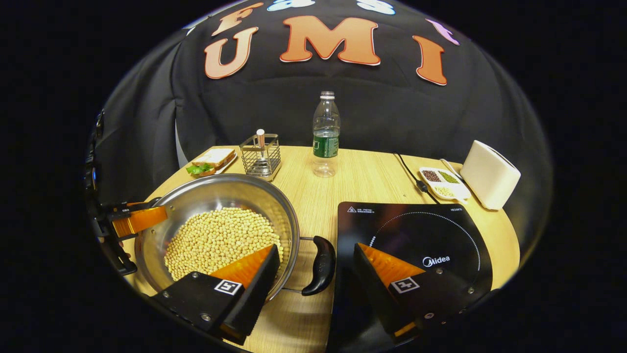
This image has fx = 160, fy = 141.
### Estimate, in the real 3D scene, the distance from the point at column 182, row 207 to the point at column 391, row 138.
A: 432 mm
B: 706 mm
B

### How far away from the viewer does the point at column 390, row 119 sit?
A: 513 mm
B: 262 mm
A

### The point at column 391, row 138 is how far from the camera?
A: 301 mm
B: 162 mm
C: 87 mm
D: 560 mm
D

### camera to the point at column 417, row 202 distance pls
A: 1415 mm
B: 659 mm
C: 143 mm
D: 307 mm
D

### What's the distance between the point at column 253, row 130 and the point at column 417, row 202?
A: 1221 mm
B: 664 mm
B

